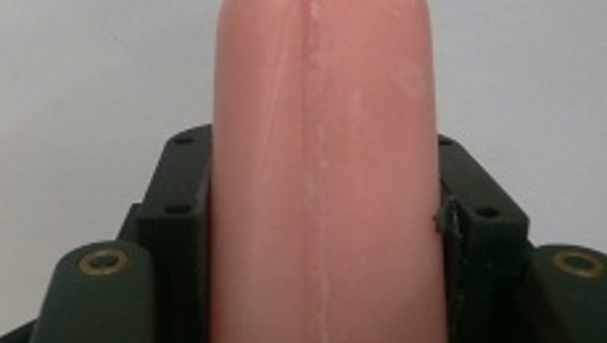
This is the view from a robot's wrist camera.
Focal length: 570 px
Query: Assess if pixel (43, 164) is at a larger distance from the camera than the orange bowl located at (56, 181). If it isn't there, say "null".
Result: null
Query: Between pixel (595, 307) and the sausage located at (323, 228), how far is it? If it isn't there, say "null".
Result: about 3.4 cm
